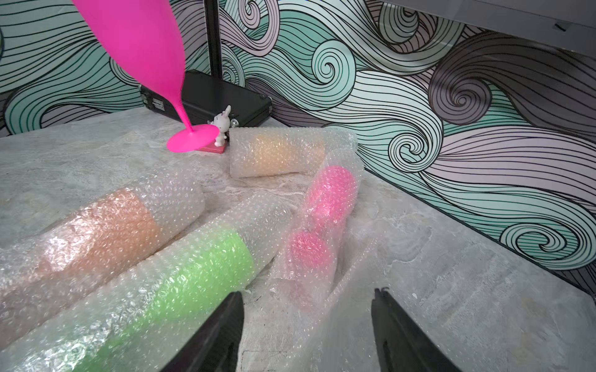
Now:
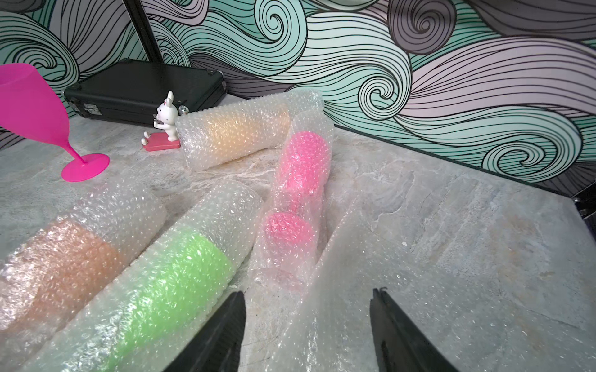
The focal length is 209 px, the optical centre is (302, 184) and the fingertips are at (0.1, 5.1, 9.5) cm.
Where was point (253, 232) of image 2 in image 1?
[279, 245]
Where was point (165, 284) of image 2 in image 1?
[201, 269]
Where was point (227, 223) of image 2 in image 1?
[260, 230]
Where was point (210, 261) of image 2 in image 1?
[240, 259]
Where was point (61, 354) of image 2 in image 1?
[108, 304]
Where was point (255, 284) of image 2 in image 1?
[268, 294]
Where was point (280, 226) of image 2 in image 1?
[306, 245]
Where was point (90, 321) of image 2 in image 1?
[135, 283]
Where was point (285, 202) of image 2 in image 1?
[312, 224]
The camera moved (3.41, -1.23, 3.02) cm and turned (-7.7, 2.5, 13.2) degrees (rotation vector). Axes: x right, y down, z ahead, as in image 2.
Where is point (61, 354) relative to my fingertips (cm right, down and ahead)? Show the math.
In image 1: (108, 304)
Lens distortion: small
With the camera's turn undone = (108, 304) rotated by (7.7, -2.5, -13.2) degrees = (135, 312)
Disparity in x = 135 - 61 = 74 px
Pixels from centre = 135 - 302 = -167 px
Depth = (focal length × move right - pixels from centre × move ahead) / disparity = (209 × 3.41 - (-167) × 3.02) / 74 = (712.69 - (-504.34)) / 74 = 1217.03 / 74 = 16.4 cm
Right of the camera ≈ -19.0 cm
Down from the camera ≈ 12.4 cm
Offset = (right, down, depth) - fingertips = (-19.0, 12.4, 16.4) - (0.1, 5.1, 9.5) = (-19.1, 7.3, 6.9) cm
Between the fingers? no
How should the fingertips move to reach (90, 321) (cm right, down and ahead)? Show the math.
In image 1: (135, 283)
Lens distortion: small
With the camera's turn undone = (135, 283) rotated by (7.7, -2.5, -13.2) degrees = (154, 288)
Disparity in x = 154 - 90 = 64 px
Pixels from centre = 154 - 302 = -148 px
Depth = (focal length × move right - pixels from centre × move ahead) / disparity = (209 × 3.41 - (-148) × 3.02) / 64 = (712.69 - (-446.96)) / 64 = 1159.65 / 64 = 18.1 cm
Right of the camera ≈ -18.4 cm
Down from the camera ≈ 11.1 cm
Offset = (right, down, depth) - fingertips = (-18.4, 11.1, 18.1) - (0.1, 5.1, 9.5) = (-18.5, 6.0, 8.6) cm
Between the fingers? no
